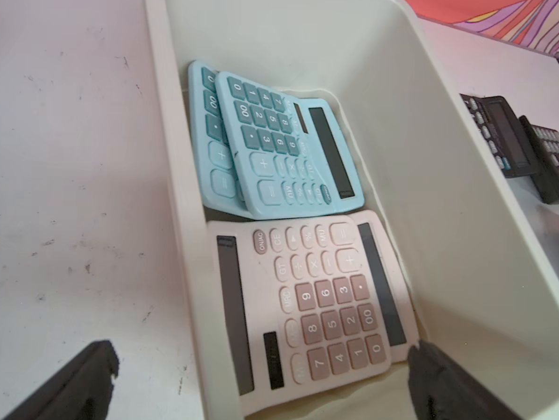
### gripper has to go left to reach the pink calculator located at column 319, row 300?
no

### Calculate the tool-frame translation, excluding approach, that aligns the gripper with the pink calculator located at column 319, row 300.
right by 4.6 centimeters / down by 9.6 centimeters

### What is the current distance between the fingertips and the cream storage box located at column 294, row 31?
approximately 25.1 centimeters

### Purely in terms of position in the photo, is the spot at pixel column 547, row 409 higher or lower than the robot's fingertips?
lower

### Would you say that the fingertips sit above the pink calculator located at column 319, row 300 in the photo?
no

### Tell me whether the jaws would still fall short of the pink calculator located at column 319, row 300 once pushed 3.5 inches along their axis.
yes

